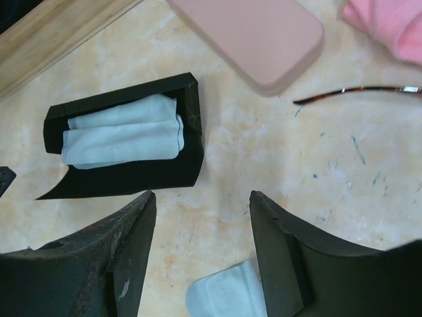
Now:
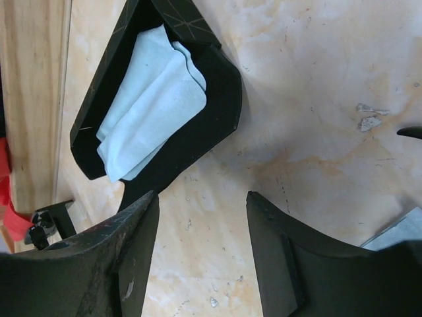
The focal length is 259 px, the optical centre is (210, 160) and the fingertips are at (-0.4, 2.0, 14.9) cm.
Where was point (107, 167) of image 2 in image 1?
[67, 150]
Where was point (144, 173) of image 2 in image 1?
[99, 171]
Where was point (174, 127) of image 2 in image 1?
[145, 157]
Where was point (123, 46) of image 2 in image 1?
[144, 89]
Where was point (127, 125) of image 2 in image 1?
[107, 134]
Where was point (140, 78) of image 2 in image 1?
[137, 113]
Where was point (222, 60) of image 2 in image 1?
[199, 143]
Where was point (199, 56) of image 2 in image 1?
[189, 134]
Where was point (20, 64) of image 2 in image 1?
[39, 32]
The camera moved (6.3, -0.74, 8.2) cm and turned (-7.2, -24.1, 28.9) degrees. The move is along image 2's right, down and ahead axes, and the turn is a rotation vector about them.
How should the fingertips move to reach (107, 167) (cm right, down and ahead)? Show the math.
In image 1: (67, 150)
Lens distortion: small
With the camera's turn undone = (67, 150) rotated by (7.2, 24.1, -28.9) degrees = (188, 158)
Disparity in x = 188 - 107 = 81 px
Pixels from centre = 188 - 210 = -22 px
Depth = (focal length × move right - pixels from centre × move ahead) / disparity = (259 × 6.3 - (-22) × 8.2) / 81 = (1631.7 - (-180.4)) / 81 = 1812.1 / 81 = 22.4 cm
Right of the camera = (x - centre x) × depth / focal length = (107 - 210) × 22.4 / 259 = -8.9 cm
Down from the camera = (y - centre y) × depth / focal length = (167 - 160) × 22.4 / 259 = 0.6 cm
From the fingertips = (right, down, depth) - fingertips = (-8.9, 0.6, 22.4) - (-0.4, 2.0, 14.9) = (-8.5, -1.4, 7.5) cm
Would closing now pinch that exact spot? no
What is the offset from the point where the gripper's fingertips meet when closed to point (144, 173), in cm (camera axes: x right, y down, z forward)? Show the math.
In image 1: (99, 171)
Lens distortion: small
With the camera's turn undone = (99, 171) rotated by (7.2, 24.1, -28.9) degrees = (220, 162)
Disparity in x = 220 - 144 = 76 px
Pixels from centre = 220 - 210 = 10 px
Depth = (focal length × move right - pixels from centre × move ahead) / disparity = (259 × 6.3 - 10 × 8.2) / 76 = (1631.7 - 82) / 76 = 1549.7 / 76 = 20.4 cm
Right of the camera = (x - centre x) × depth / focal length = (144 - 210) × 20.4 / 259 = -5.2 cm
Down from the camera = (y - centre y) × depth / focal length = (173 - 160) × 20.4 / 259 = 1.0 cm
From the fingertips = (right, down, depth) - fingertips = (-5.2, 1.0, 20.4) - (-0.4, 2.0, 14.9) = (-4.8, -1.0, 5.5) cm
Would closing now pinch that exact spot? no
